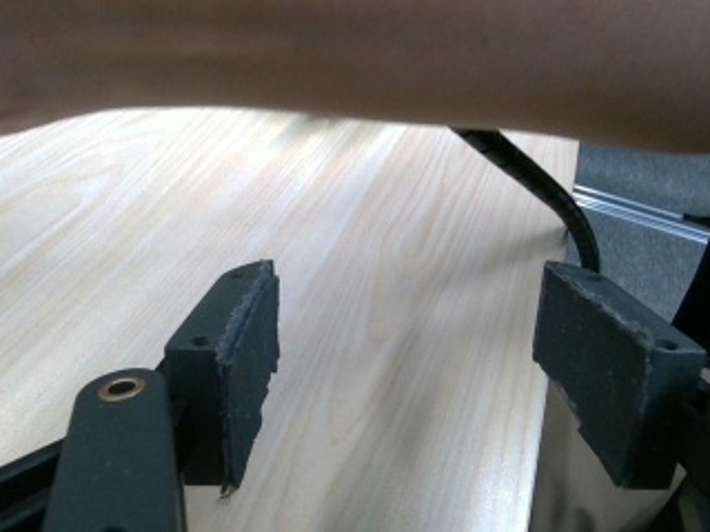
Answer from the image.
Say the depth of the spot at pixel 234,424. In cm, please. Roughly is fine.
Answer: ~8 cm
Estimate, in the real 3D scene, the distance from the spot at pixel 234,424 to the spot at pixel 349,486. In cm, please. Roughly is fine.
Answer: ~10 cm
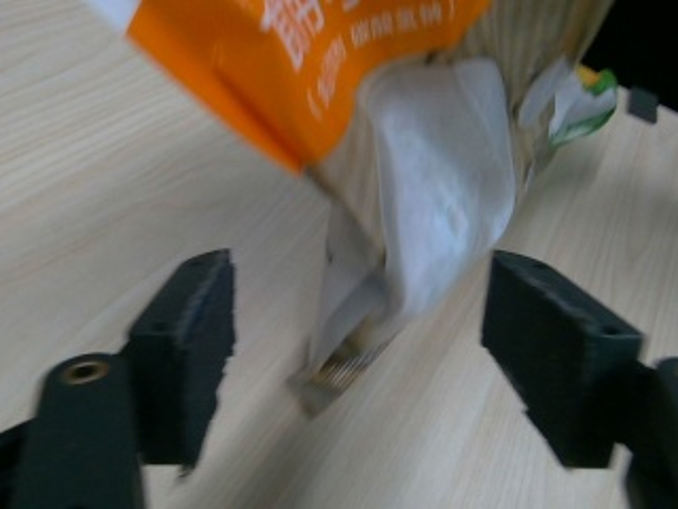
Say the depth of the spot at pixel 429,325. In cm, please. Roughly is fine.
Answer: ~18 cm
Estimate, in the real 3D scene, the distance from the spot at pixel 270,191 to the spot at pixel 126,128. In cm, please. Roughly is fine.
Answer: ~8 cm
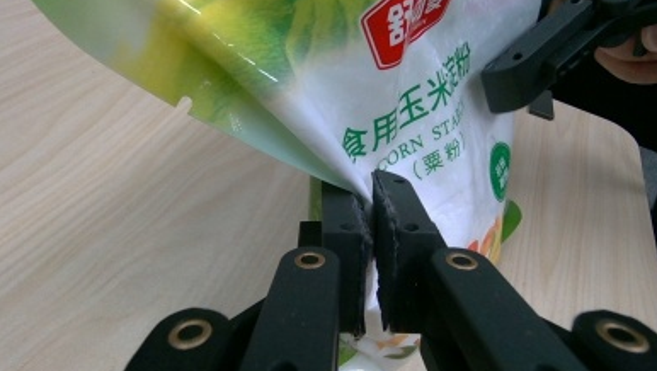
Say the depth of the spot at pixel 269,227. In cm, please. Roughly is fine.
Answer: ~20 cm
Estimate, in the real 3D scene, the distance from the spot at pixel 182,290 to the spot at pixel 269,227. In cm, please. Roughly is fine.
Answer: ~5 cm
